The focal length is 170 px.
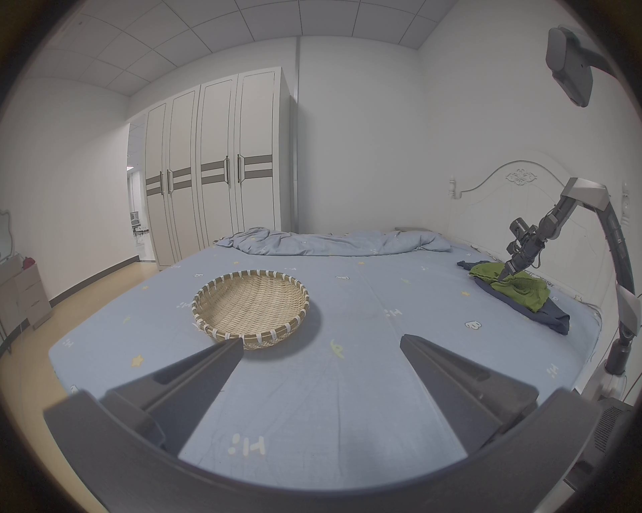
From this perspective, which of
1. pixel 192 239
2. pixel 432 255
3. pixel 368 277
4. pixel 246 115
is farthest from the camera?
pixel 192 239

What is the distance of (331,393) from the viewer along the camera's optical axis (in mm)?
237

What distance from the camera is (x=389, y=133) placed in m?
1.589

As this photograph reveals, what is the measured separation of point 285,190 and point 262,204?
0.294 meters

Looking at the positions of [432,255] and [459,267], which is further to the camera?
[432,255]

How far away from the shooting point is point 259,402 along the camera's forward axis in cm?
21.4

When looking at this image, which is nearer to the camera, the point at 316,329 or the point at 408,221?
the point at 316,329

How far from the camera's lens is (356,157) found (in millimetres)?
1698

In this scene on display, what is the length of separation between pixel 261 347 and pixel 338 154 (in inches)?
74.91

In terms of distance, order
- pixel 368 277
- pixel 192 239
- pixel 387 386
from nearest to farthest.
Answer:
1. pixel 387 386
2. pixel 368 277
3. pixel 192 239

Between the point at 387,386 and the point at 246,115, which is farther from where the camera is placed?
the point at 246,115

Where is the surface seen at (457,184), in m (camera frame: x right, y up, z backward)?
(1.187, 0.626, -1.197)

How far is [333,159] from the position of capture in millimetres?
1710

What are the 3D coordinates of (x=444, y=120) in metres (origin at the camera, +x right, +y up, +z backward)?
(1.208, 1.333, -1.192)

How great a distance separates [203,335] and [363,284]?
0.518 metres

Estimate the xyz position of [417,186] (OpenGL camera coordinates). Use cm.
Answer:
(111.4, 81.0, -178.0)

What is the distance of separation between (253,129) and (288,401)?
167.0 centimetres

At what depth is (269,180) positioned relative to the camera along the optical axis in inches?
51.92

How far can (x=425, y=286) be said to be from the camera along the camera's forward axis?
22.75 inches

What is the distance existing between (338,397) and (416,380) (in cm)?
14.3

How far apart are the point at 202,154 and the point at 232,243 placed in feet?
3.098

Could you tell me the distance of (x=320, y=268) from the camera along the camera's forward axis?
29.89 inches

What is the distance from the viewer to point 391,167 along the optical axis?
1.718 m
